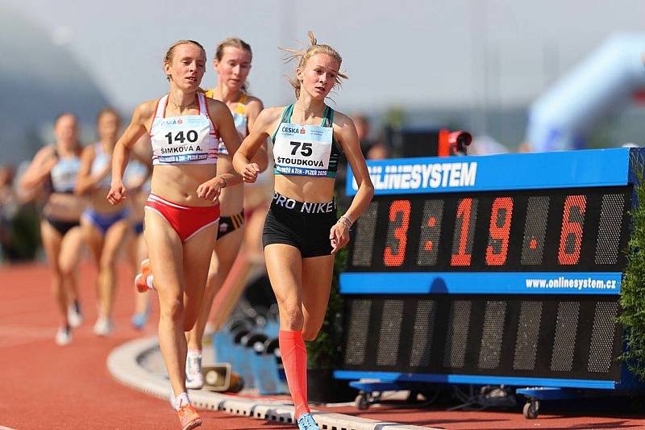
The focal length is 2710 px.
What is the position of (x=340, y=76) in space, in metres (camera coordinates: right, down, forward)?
(0.11, -0.87, 17.02)

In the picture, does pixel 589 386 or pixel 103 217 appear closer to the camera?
pixel 589 386

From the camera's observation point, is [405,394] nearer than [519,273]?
No

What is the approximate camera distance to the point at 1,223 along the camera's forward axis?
77.7 metres

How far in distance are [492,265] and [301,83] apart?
2.75 m

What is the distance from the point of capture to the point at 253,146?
1727cm

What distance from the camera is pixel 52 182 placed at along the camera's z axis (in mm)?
31812

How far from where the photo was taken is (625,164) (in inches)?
703

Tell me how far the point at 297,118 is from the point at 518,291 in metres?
2.72

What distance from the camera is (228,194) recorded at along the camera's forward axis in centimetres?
2094

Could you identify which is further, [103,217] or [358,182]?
[103,217]

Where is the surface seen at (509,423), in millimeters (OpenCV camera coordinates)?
(1281, 1428, 18625)

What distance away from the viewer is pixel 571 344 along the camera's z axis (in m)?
18.3

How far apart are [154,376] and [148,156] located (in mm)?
2463

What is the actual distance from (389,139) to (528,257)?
14471 mm

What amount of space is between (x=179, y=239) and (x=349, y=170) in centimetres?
483

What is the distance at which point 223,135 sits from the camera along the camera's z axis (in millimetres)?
18281

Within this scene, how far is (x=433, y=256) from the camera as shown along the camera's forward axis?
19906 mm

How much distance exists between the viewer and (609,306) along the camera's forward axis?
1797 centimetres

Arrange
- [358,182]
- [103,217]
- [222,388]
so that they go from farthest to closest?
1. [103,217]
2. [222,388]
3. [358,182]

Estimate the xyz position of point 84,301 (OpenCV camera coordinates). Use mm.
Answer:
(-4584, 1660, 52219)

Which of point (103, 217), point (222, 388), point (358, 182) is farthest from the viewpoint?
point (103, 217)

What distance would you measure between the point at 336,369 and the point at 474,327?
2003 millimetres
